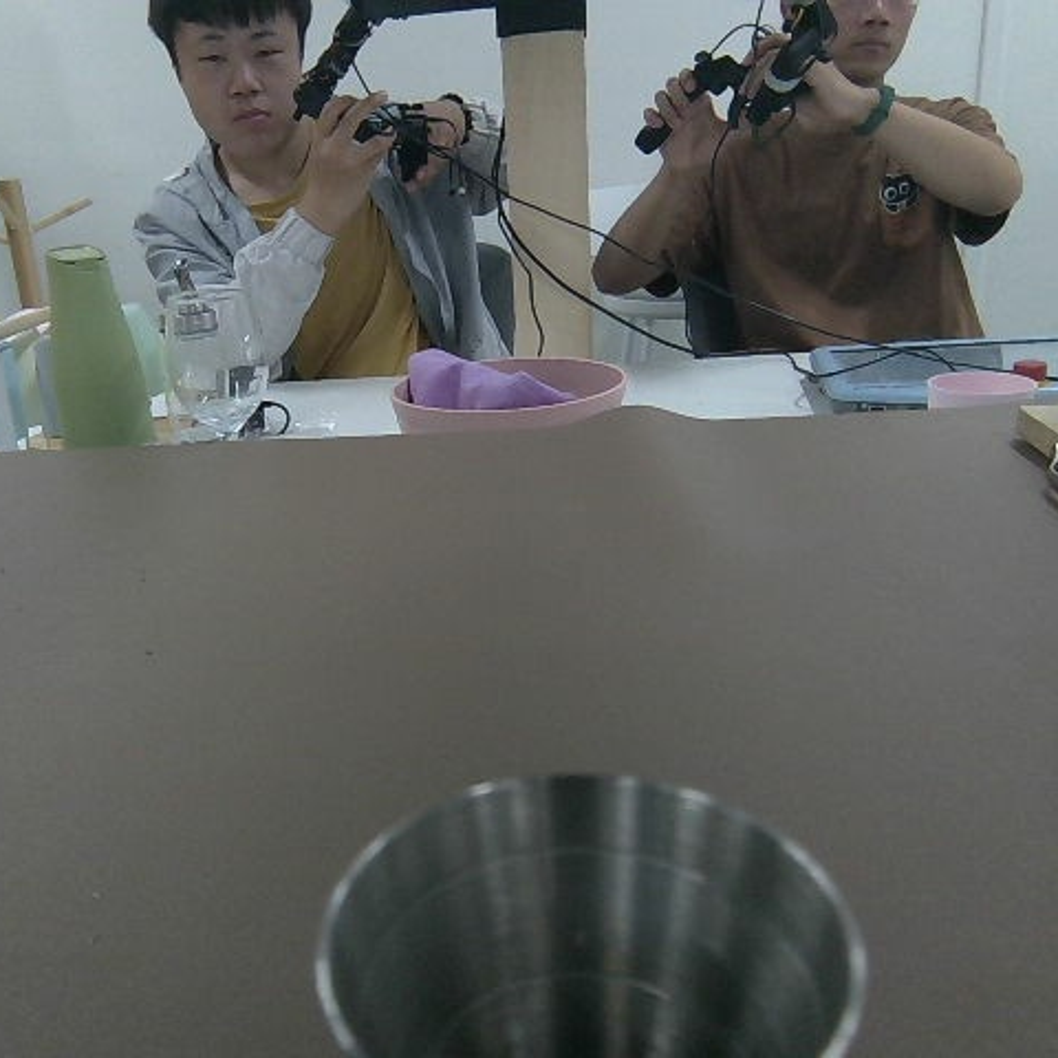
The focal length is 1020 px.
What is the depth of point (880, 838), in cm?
27.4
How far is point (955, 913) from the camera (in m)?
0.246
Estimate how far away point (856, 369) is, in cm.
107.2
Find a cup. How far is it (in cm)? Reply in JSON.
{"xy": [583, 915], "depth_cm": 11.4}
